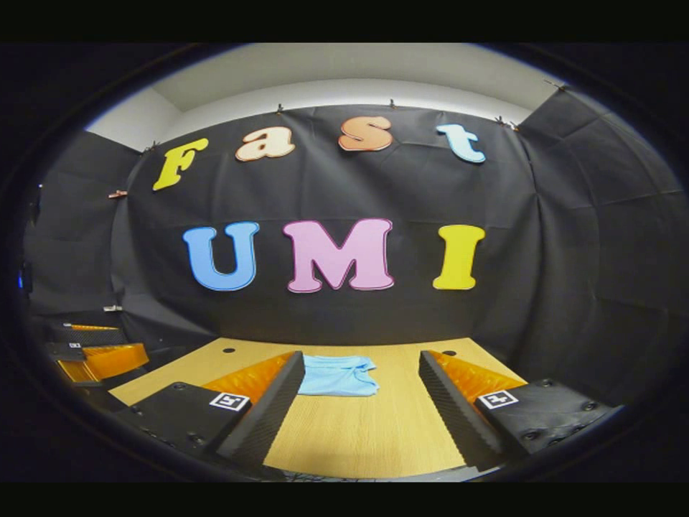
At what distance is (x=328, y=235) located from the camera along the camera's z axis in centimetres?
72.0

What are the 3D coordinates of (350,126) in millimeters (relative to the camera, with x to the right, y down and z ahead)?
(11, -548, 639)

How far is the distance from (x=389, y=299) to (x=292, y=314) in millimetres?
372

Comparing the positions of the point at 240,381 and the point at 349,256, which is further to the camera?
the point at 349,256

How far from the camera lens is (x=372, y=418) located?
38.2 centimetres

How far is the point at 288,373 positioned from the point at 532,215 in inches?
39.92

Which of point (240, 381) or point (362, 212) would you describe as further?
point (362, 212)

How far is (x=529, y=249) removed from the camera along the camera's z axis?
0.649m

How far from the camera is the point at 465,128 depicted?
58.9 cm

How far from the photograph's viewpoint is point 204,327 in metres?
0.819

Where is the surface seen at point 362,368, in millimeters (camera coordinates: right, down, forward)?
(54, 413, 634)

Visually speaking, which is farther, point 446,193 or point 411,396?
point 446,193

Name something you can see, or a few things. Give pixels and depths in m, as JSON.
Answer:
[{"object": "shirt", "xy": [336, 375], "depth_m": 0.598}]

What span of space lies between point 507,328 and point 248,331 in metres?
1.180

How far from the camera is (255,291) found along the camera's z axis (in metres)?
0.777

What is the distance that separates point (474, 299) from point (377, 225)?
0.515 meters

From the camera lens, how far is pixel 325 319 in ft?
2.602

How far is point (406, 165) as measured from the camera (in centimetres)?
65.3
